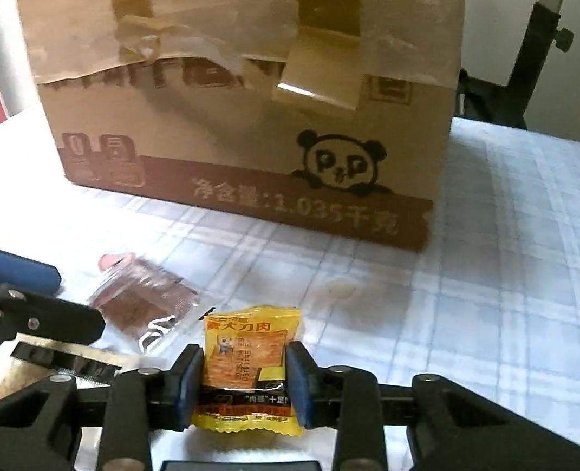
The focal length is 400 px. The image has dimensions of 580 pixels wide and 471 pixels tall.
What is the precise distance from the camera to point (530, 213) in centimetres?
26.0

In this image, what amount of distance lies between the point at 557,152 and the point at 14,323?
46.5cm

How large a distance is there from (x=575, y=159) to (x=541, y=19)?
1.848 ft

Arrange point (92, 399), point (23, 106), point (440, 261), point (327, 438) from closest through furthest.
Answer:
point (92, 399), point (327, 438), point (440, 261), point (23, 106)

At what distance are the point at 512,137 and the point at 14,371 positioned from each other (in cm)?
46.6

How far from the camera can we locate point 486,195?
0.279 m

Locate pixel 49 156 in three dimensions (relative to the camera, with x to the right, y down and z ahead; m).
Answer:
(-0.251, -0.087, 0.366)

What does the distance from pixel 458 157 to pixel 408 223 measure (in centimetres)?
15.0

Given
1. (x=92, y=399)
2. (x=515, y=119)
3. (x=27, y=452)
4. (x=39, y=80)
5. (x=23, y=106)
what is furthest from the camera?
(x=23, y=106)

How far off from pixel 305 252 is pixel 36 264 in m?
0.155

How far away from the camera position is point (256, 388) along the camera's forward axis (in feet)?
0.446

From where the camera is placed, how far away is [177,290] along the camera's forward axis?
0.691 ft

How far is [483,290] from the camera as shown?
202mm

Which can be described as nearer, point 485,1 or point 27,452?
point 27,452

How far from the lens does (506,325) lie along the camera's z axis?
182mm

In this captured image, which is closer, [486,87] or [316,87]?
[316,87]

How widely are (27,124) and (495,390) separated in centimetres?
61.1

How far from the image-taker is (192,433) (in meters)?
0.140

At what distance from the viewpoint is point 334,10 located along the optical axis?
0.162 metres

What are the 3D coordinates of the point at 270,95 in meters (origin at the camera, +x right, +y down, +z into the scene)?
(-0.009, -0.073, 0.202)

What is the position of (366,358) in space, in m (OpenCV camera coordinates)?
(0.035, 0.054, 0.173)

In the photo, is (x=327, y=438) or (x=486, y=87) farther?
(x=486, y=87)

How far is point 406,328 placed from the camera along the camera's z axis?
0.185 meters
